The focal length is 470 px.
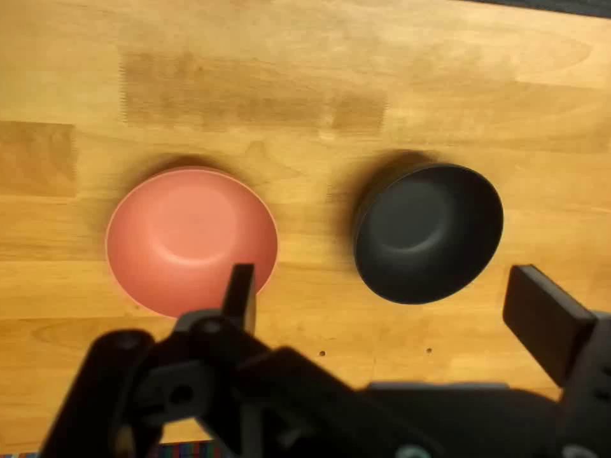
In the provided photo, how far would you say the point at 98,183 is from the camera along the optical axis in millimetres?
492

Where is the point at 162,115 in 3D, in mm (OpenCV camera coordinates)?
(-147, -117, 475)

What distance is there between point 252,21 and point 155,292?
0.303 m

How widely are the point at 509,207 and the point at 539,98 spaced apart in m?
0.138

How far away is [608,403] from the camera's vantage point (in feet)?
0.275

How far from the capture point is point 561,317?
0.426 ft

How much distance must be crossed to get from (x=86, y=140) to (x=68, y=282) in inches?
6.87

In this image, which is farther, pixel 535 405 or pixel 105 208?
pixel 105 208

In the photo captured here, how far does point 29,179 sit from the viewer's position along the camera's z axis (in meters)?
0.477

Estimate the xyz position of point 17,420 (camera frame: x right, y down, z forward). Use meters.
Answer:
(-0.381, 0.253, 0.607)

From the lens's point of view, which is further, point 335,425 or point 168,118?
point 168,118

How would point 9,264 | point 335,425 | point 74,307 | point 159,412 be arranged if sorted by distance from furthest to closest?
point 74,307, point 9,264, point 159,412, point 335,425

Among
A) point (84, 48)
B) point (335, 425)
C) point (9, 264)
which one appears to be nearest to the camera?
point (335, 425)

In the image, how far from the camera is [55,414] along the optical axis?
0.614 meters

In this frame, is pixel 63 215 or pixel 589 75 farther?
pixel 589 75

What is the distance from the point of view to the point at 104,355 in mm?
101

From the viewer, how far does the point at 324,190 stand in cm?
54.7

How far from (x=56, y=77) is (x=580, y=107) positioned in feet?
1.900

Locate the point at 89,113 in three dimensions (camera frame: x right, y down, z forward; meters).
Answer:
(-0.215, -0.115, 0.460)

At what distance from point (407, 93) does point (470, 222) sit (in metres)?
0.174

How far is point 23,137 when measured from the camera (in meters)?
0.457

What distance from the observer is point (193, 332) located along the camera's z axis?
112 mm

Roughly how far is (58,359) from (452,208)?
0.526 metres
